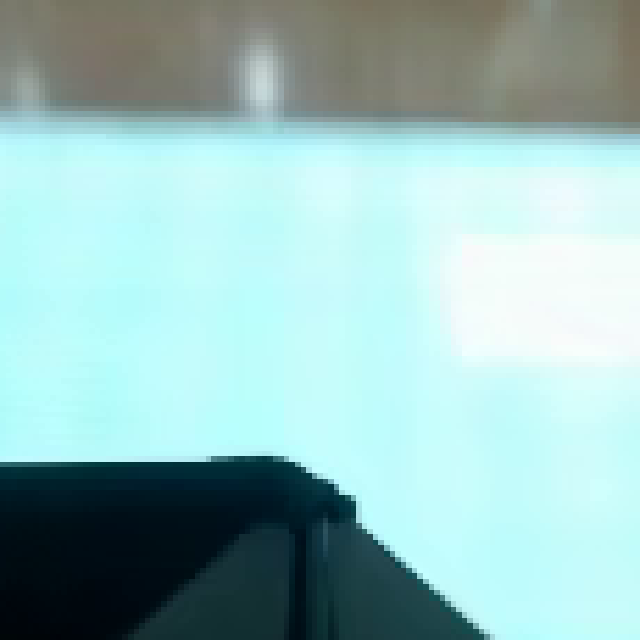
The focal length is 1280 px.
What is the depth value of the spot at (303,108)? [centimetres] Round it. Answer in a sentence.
Relative to the camera, the spot at (303,108) sits at a depth of 89 centimetres.
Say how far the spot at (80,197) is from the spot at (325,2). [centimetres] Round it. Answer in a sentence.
The distance of the spot at (80,197) from the spot at (325,2) is about 22 centimetres.
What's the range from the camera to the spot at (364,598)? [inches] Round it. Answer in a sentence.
From where the picture was taken, the spot at (364,598) is about 6 inches away.
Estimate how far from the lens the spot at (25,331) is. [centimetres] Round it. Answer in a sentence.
The spot at (25,331) appears at a camera distance of 79 centimetres.
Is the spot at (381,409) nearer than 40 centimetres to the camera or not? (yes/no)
no
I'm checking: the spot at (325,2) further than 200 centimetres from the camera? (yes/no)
no
